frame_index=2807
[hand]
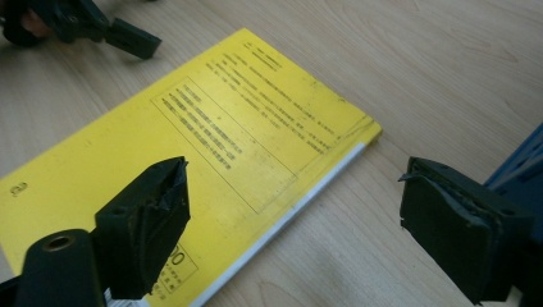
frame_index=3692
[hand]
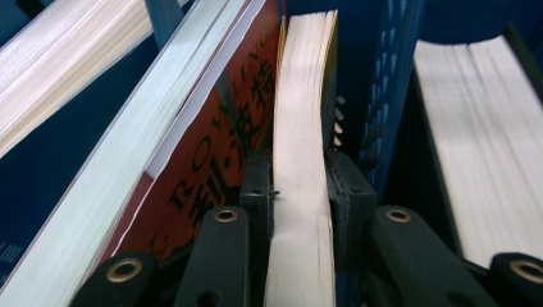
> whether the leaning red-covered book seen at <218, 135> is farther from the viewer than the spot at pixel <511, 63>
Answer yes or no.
No.
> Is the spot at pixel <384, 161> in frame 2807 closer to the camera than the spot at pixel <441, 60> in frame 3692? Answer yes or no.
No.
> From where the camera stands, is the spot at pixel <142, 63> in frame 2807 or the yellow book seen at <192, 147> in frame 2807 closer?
The yellow book seen at <192, 147> in frame 2807.
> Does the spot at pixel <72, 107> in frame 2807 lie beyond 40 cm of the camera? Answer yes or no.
No.
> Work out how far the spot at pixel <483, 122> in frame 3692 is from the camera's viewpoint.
Approximately 10.2 cm.
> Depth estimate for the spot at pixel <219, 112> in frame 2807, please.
Approximately 19.7 cm.
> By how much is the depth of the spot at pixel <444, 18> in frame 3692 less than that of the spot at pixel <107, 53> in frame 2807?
10.3 cm.
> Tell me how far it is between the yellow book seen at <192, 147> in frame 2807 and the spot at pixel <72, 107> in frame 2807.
Approximately 12.0 cm.
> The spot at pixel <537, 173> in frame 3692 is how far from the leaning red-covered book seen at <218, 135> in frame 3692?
Approximately 10.3 cm.
